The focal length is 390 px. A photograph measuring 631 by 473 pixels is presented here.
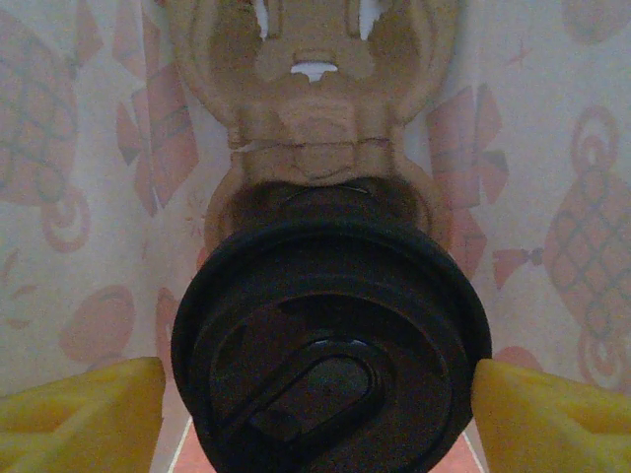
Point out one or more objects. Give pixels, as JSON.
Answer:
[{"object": "brown pulp tray", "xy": [315, 118]}]

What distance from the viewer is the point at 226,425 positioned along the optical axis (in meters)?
0.10

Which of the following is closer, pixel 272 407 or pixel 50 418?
pixel 50 418

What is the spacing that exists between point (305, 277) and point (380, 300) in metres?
0.02

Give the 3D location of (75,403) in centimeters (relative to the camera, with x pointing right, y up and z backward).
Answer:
(-4.5, -3.1, -7.0)

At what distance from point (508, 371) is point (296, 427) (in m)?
0.05

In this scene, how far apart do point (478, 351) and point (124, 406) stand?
0.271 ft

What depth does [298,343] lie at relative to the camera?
0.09 m

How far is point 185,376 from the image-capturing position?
98 mm

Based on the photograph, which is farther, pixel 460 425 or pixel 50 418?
pixel 460 425

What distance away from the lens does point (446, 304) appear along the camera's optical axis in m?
0.09

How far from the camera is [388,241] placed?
0.305 ft

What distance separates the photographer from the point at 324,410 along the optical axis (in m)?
0.10

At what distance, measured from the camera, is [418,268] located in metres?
0.10

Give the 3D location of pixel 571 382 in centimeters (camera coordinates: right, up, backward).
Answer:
(5.1, -3.0, -7.7)

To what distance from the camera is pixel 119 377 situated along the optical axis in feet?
0.26

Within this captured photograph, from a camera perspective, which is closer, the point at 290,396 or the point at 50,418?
the point at 50,418
